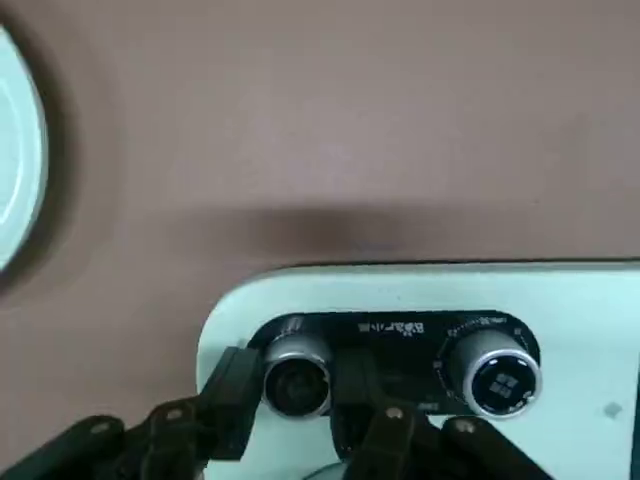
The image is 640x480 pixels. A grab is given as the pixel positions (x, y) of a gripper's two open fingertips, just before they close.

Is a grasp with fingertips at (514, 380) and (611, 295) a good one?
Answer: No

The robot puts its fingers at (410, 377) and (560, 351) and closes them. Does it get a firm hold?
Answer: Yes

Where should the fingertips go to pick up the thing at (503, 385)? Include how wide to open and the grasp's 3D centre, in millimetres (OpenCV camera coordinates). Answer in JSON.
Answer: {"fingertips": [[436, 403], [535, 325]], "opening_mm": 55, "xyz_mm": [72, 54, 171]}

